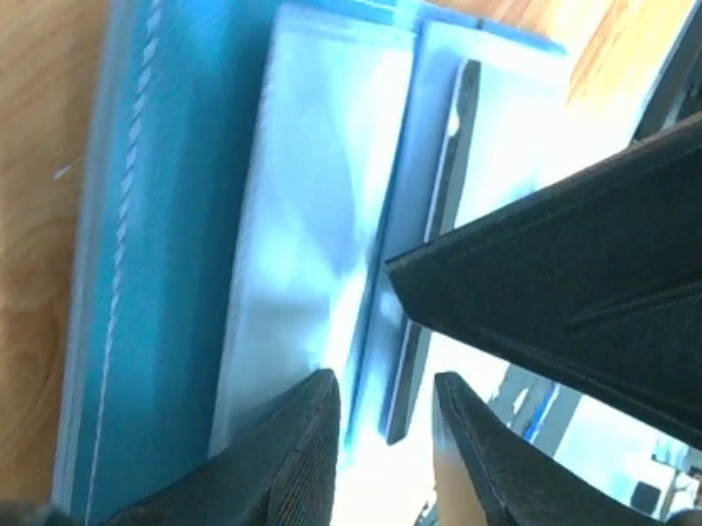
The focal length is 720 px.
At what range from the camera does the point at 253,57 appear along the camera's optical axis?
0.340ft

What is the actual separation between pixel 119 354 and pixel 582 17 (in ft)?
0.59

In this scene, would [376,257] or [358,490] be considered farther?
[358,490]

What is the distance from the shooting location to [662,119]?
12.37 inches

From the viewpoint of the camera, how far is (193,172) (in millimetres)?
100

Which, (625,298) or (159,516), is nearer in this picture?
(159,516)

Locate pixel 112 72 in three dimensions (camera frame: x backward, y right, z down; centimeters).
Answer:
(-8.8, -2.8, -2.3)

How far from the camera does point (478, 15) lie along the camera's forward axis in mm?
163

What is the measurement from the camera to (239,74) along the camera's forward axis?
0.336ft

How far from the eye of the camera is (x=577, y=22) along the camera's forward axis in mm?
214

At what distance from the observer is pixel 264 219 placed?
108 millimetres

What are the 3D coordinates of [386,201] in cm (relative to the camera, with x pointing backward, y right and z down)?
(-13.7, 0.7, -1.2)

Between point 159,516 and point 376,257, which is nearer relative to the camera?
point 159,516

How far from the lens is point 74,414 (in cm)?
9.5

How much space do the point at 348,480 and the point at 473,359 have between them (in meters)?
0.07

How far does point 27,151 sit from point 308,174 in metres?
0.04

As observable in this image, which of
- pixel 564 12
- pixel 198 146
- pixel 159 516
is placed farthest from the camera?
pixel 564 12

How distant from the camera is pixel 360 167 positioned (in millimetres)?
125

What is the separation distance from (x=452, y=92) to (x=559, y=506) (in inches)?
3.57

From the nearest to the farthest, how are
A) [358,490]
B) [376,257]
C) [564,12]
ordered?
[376,257]
[358,490]
[564,12]

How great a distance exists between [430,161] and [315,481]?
0.07 meters

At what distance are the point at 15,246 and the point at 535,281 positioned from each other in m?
0.08

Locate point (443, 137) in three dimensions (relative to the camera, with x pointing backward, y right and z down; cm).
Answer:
(-14.6, 1.9, -2.5)
